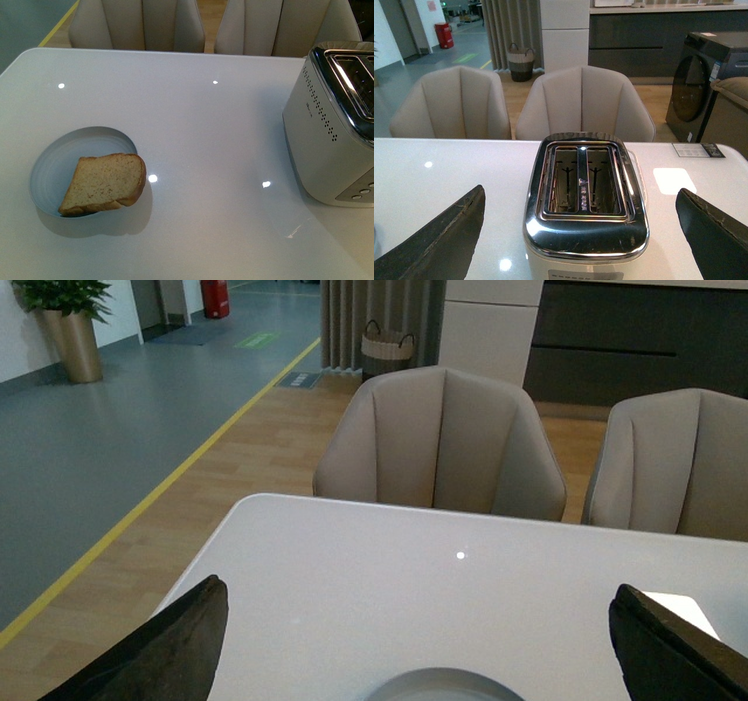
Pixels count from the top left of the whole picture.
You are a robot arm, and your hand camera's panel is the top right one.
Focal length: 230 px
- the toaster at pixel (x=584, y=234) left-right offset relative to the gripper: 2 centimetres right
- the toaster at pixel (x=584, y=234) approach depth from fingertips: 10 centimetres
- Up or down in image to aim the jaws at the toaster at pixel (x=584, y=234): Down
